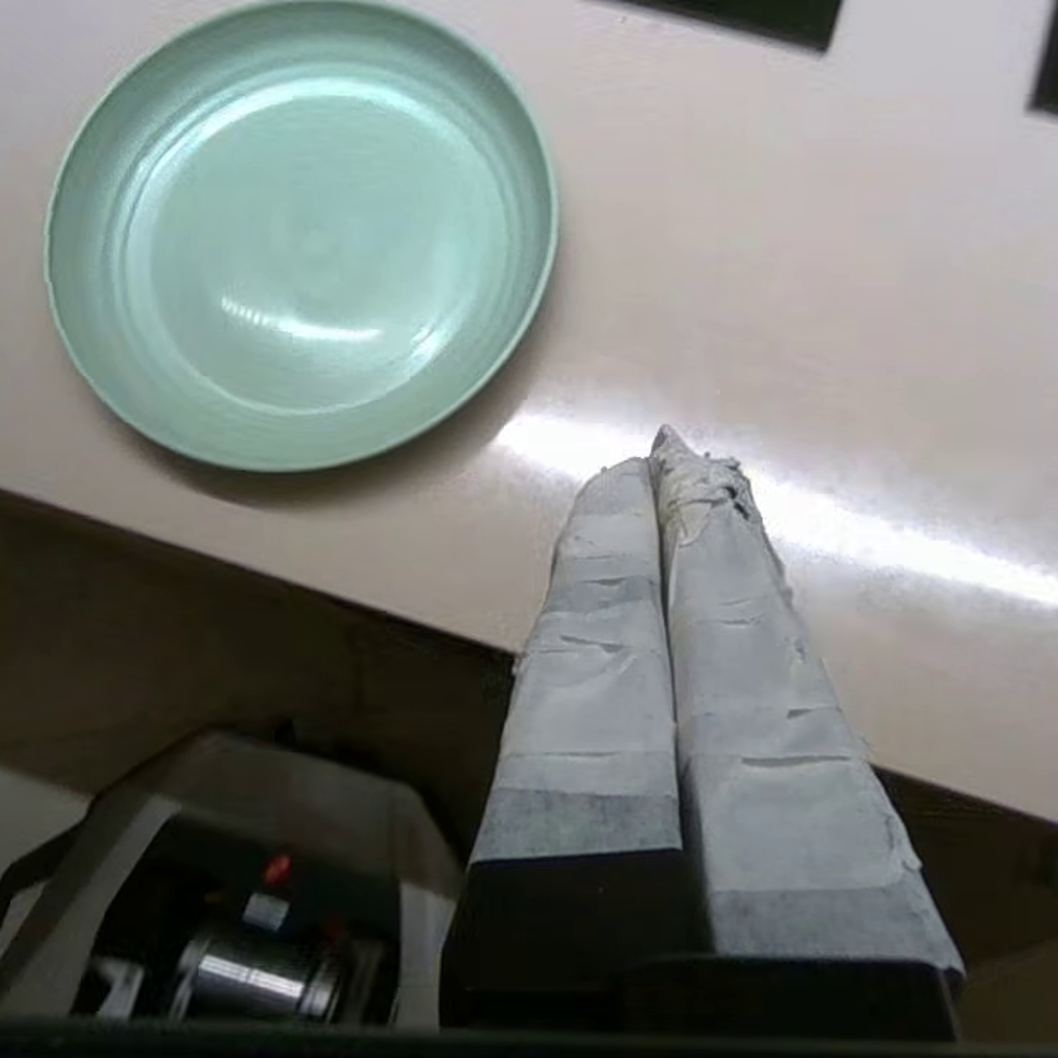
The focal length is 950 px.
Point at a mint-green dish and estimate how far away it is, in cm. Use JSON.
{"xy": [303, 218], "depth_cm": 37.5}
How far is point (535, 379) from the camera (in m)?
0.364
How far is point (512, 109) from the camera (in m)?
0.363
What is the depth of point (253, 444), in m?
0.355
